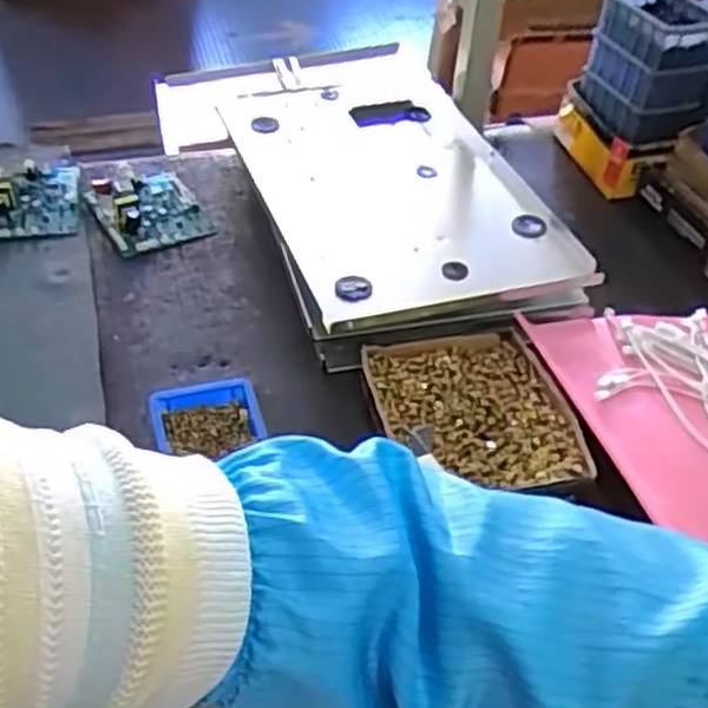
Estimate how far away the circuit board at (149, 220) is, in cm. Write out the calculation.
Edge pixels: (84, 194), (215, 232)
Physical size ≈ 17.9 cm
Apparent size = √((215 - 84)² + (232 - 194)²) = 136 px
Focal length ≈ 850 px
Depth = focal length · physical size / apparent size = 850 · 17.9 / 136 = 111.9 cm
